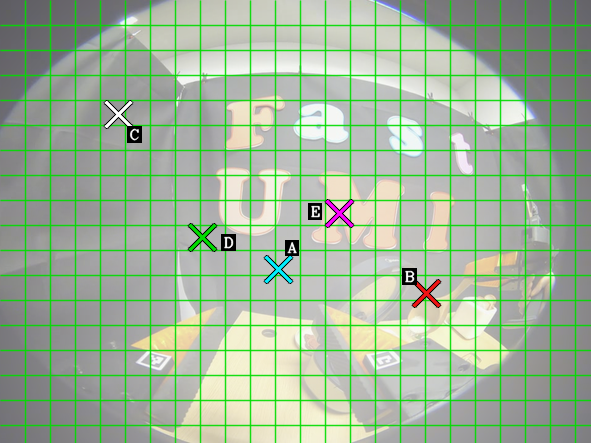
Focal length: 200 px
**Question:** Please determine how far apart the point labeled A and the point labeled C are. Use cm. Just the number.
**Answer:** 98.2

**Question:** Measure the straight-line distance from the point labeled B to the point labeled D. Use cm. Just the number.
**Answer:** 118.9

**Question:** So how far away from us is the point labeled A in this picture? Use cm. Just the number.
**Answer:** 83.4

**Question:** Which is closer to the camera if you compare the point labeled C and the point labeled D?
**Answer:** point labeled C

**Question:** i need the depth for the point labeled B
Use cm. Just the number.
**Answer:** 77.4

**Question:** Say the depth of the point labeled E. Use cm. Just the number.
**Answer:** 77.4

